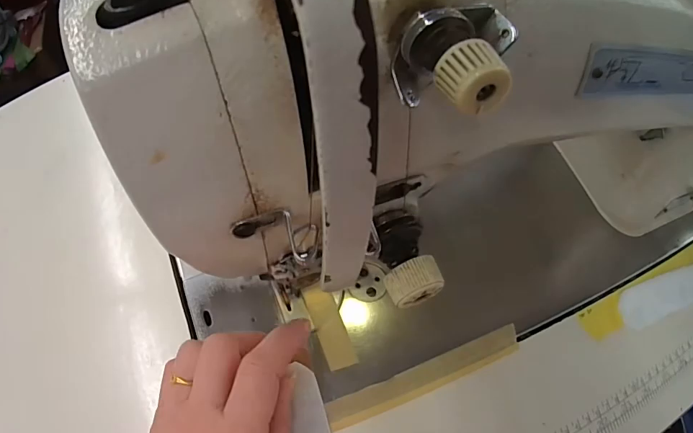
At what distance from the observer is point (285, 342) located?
0.210m

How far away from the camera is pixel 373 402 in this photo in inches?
9.77

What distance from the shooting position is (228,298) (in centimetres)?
27.7

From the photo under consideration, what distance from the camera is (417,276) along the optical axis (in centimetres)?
14.7

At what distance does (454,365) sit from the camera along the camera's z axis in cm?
26.2

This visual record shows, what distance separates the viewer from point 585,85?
0.127m

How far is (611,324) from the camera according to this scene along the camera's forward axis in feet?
0.927

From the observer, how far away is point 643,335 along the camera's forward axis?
0.281 meters
